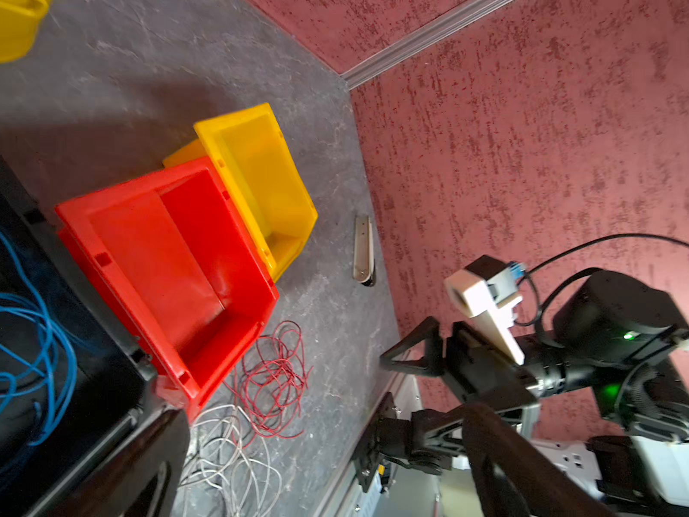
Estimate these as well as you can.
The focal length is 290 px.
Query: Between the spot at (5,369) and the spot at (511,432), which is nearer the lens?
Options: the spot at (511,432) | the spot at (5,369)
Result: the spot at (511,432)
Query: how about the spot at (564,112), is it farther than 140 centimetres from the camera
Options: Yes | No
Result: No
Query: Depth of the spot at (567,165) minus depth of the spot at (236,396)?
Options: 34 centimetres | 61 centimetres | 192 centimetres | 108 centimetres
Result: 34 centimetres
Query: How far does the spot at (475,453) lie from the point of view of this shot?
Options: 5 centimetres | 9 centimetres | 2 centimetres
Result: 9 centimetres
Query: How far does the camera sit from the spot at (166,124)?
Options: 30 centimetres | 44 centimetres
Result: 30 centimetres
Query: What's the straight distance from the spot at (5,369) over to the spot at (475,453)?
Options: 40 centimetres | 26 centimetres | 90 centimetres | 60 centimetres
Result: 26 centimetres
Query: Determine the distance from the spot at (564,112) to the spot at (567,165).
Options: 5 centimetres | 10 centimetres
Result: 10 centimetres
